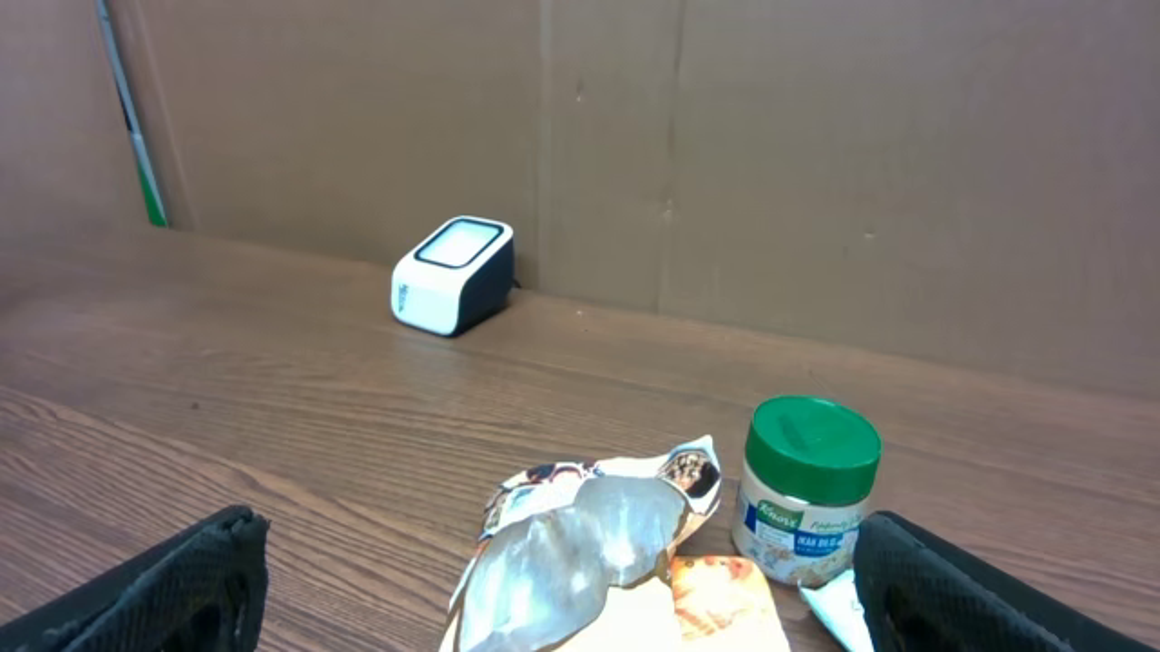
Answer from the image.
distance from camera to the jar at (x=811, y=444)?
0.297 m
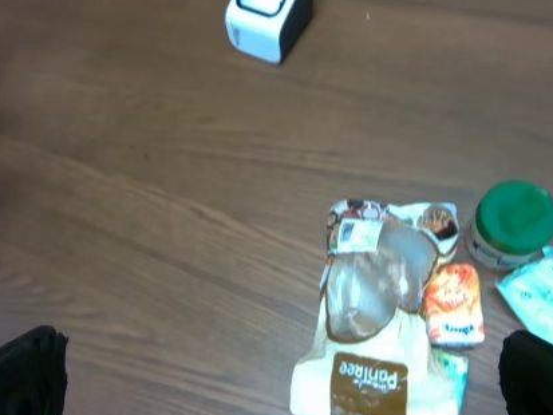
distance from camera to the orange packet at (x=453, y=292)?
0.418 m
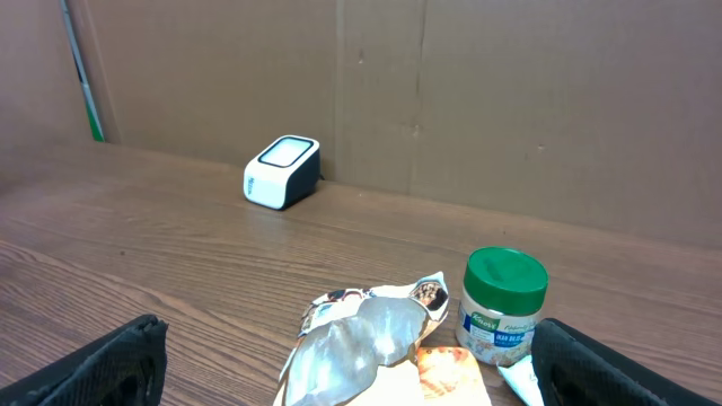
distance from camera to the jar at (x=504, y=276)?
0.297 m
